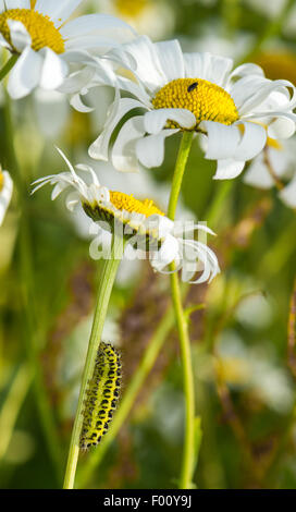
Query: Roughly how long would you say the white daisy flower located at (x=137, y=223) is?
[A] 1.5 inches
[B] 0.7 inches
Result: [A] 1.5 inches
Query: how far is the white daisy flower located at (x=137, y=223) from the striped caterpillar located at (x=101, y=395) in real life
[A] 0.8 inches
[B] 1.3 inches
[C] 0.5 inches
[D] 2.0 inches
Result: [B] 1.3 inches
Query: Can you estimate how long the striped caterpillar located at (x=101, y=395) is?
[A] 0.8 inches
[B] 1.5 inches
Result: [A] 0.8 inches
